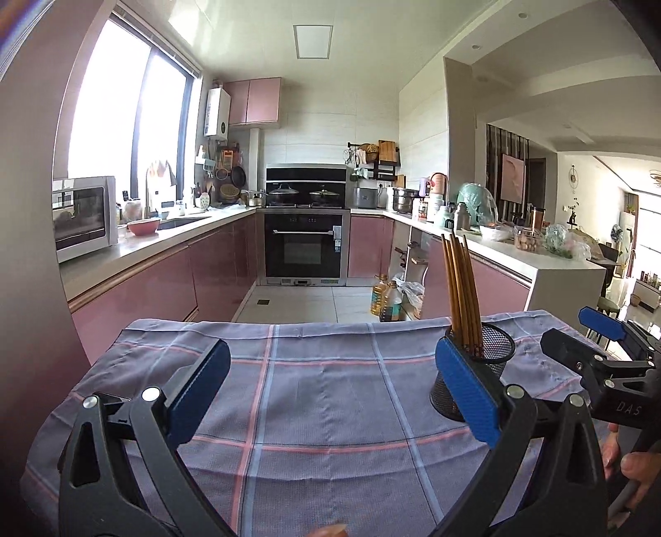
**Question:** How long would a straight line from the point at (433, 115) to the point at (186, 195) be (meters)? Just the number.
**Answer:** 2.37

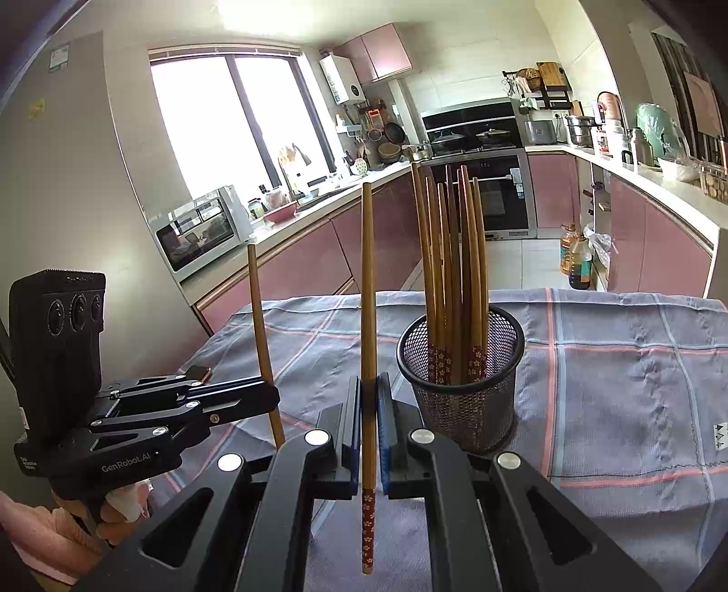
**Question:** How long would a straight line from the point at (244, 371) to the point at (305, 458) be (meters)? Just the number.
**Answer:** 0.39

